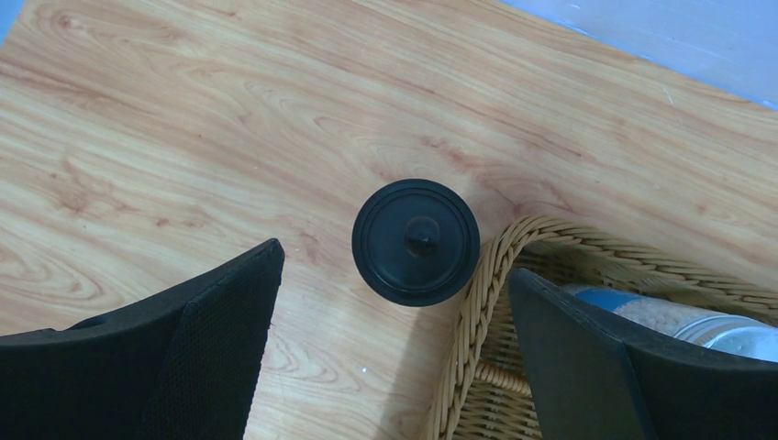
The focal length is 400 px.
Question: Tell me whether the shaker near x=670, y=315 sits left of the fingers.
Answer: no

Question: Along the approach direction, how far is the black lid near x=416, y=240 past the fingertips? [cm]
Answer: 3 cm more.

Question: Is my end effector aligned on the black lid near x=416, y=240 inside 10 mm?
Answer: no

